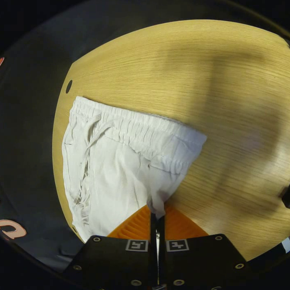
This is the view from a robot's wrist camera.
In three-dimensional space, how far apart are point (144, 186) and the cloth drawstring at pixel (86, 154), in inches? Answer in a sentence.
The Euclidean distance from point (144, 186) to the cloth drawstring at pixel (86, 154) measures 5.5 inches.
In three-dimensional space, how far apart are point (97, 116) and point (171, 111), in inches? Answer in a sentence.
The Euclidean distance from point (97, 116) to point (171, 111) measures 5.0 inches.
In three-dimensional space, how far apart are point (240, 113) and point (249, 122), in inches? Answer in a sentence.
The Euclidean distance from point (240, 113) to point (249, 122) measures 0.5 inches.
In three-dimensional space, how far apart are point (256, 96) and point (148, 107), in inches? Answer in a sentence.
The Euclidean distance from point (256, 96) to point (148, 107) measures 4.7 inches.
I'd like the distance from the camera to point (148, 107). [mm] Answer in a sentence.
From where the picture was taken, point (148, 107) is about 151 millimeters away.
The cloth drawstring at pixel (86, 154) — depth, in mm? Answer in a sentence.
In this image, the depth of the cloth drawstring at pixel (86, 154) is roughly 225 millimeters.
